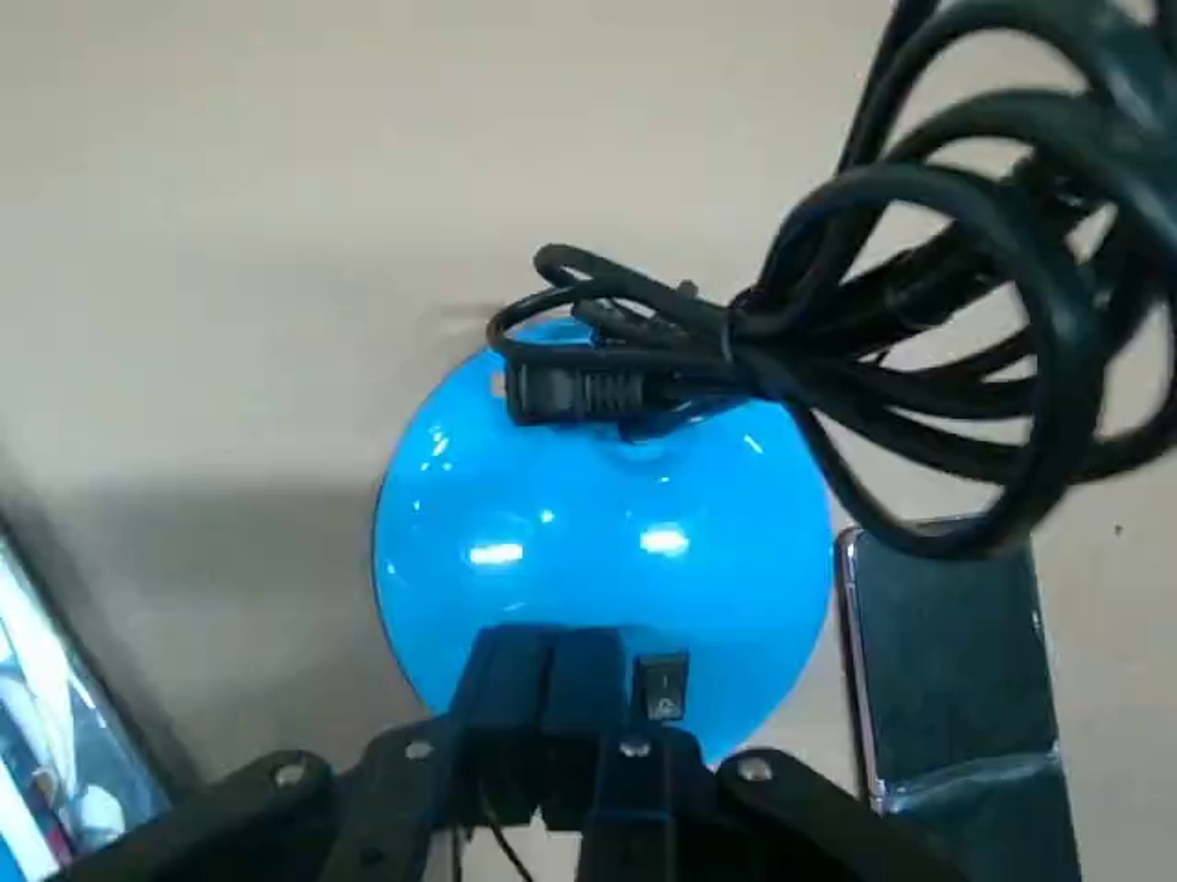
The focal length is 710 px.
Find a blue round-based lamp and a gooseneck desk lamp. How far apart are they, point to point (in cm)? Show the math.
Blue round-based lamp: at (685, 541), depth ≈ 21.4 cm
Gooseneck desk lamp: at (615, 469), depth ≈ 20.5 cm
Offset across the image ≈ 3.1 cm
Depth offset = 21.4 − 20.5 = 0.9 cm
Total distance = √(offset across the image² + depth offset²) = √(3.1² + 0.9²) = 3.2 cm
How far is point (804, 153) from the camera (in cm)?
24.8
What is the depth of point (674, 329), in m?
0.138
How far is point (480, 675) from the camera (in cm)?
12.3
